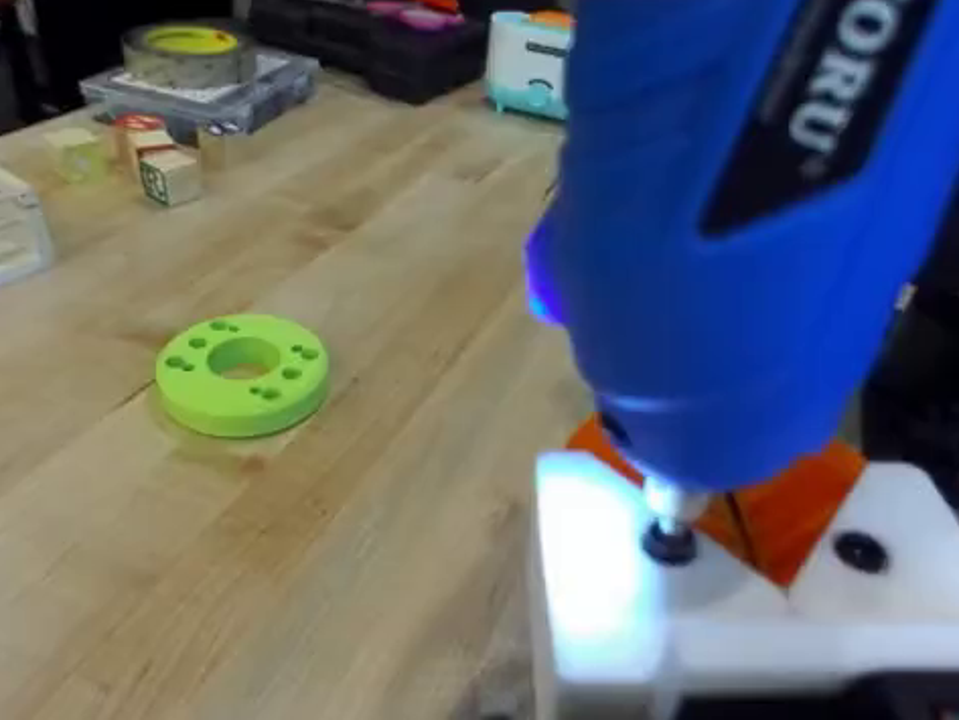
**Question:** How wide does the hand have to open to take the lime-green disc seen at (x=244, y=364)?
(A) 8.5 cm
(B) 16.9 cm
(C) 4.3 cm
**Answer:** (A)

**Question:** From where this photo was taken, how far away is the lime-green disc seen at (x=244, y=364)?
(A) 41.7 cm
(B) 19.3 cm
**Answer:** (A)

